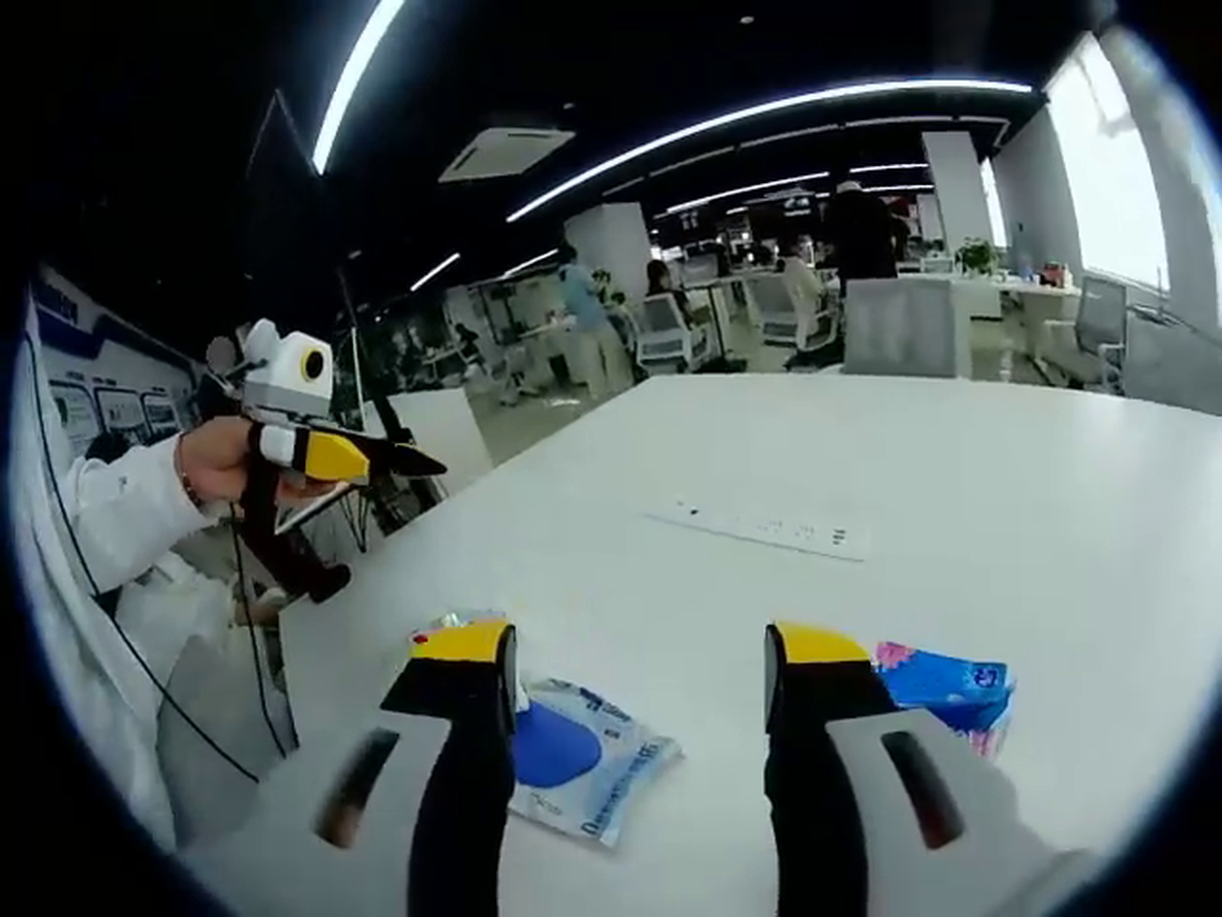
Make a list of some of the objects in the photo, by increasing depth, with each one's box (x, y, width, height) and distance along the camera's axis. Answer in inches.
1. blue white plastic packet: [510, 678, 172, 170], 9.2 in
2. white power strip: [647, 501, 222, 61], 16.5 in
3. gray office chair: [842, 277, 130, 101], 45.7 in
4. white ceiling air conditioner: [439, 128, 136, 55], 96.6 in
5. gray office chair: [752, 273, 86, 79], 106.4 in
6. gray office chair: [628, 292, 82, 82], 122.8 in
7. gray office chair: [491, 342, 47, 65], 194.5 in

